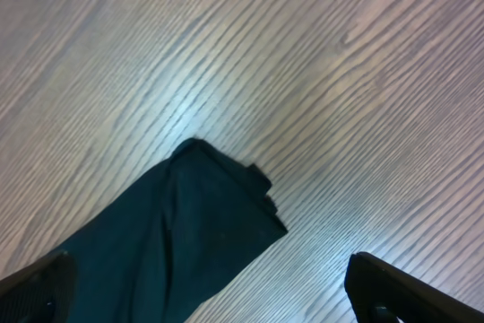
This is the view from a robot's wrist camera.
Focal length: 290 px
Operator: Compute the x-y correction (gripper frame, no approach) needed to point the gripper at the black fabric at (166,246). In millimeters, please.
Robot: left: 47 millimeters, then down: 134 millimeters
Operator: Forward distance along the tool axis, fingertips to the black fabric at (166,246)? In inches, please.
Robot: about 6.4 inches
